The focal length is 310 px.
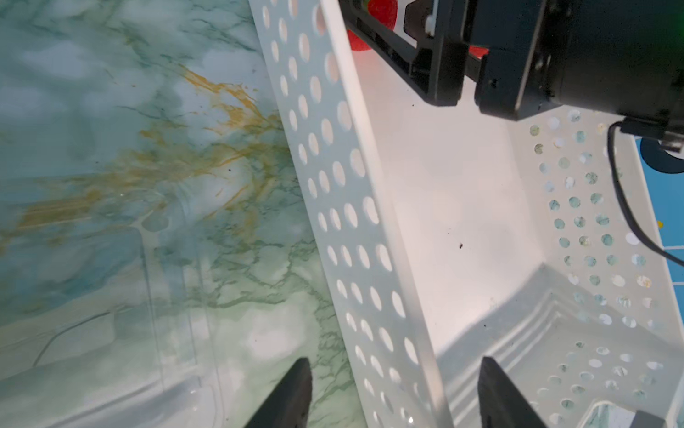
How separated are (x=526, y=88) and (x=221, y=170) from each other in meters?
0.125

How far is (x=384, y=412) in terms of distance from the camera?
0.134m

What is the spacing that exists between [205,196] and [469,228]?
0.547 ft

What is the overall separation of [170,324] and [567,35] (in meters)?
0.169

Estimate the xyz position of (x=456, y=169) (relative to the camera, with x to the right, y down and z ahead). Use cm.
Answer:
(8.4, -3.0, 21.3)

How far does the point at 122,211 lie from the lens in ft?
0.427

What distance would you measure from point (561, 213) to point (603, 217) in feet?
0.098

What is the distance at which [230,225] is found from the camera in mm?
145

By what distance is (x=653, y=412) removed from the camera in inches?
6.07

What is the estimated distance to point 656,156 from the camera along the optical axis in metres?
0.395

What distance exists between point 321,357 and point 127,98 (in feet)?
0.436

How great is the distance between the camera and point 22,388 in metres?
0.116

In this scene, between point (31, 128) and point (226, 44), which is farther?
point (226, 44)

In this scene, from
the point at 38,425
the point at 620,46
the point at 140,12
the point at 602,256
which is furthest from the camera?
the point at 602,256

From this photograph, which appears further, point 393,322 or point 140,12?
point 140,12

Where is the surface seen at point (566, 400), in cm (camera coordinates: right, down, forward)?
(14.4, 11.2, 18.3)

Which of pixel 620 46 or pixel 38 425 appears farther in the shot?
pixel 38 425

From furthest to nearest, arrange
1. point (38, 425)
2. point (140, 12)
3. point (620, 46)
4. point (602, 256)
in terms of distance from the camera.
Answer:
point (602, 256) → point (140, 12) → point (38, 425) → point (620, 46)

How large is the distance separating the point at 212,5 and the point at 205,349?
14.2cm

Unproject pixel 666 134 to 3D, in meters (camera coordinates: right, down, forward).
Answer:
(0.102, -0.023, 0.082)

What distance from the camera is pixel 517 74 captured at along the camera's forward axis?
84 millimetres

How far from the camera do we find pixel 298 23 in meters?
0.108

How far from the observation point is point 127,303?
129 millimetres
